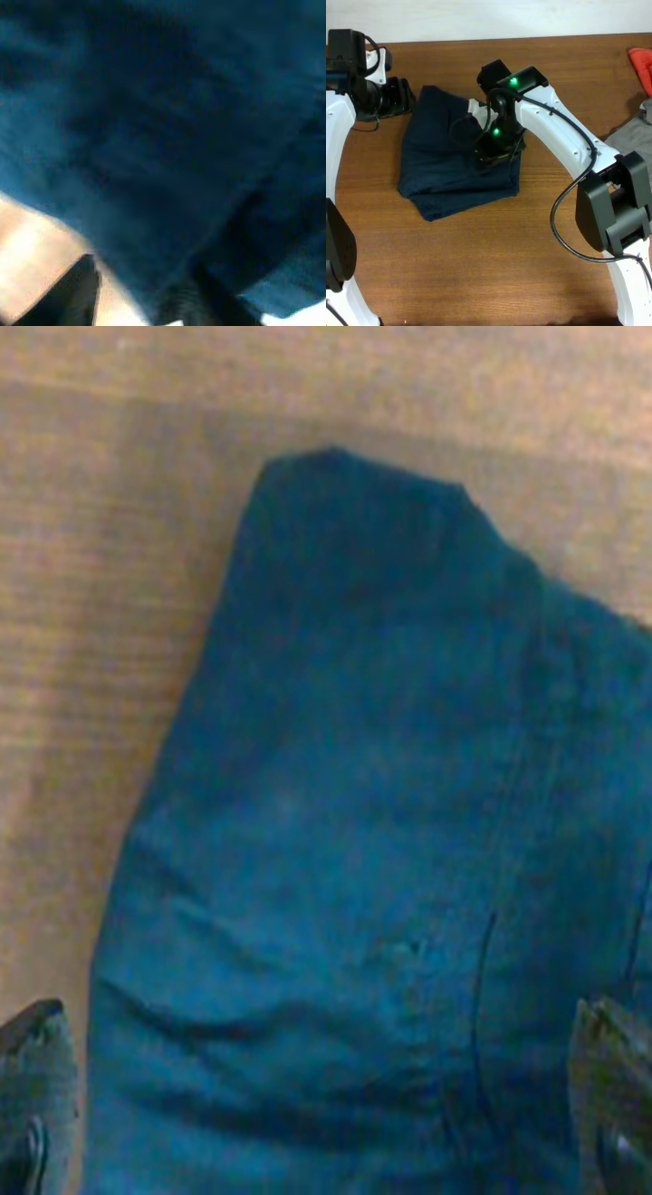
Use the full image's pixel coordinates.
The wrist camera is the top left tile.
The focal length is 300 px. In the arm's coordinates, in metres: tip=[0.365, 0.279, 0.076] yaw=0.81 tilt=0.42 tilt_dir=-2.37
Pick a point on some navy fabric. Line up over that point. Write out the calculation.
Navy fabric: pixel (194, 119)
Spot straight below the gripper: (170, 214)
Gap right in the image: about 0.002 m
Gap up in the image: about 0.037 m
Image right, in the arm's axes = (cos(yaw), sin(yaw)) = (cos(0.81), sin(0.81)) = (0.689, 0.724)
Image up, in the arm's axes = (-sin(yaw), cos(yaw)) = (-0.724, 0.689)
Move = gap right * image right + gap up * image up = 0.002 * (0.689, 0.724) + 0.037 * (-0.724, 0.689) = (-0.025, 0.027) m
Goal = tip + move = (0.365, 0.279) + (-0.025, 0.027) = (0.340, 0.306) m
Length of the move = sqrt((-0.025)^2 + 0.027^2) = 0.037 m
Lined up to begin with (within 0.02 m)? 0.037 >= 0.02, so no
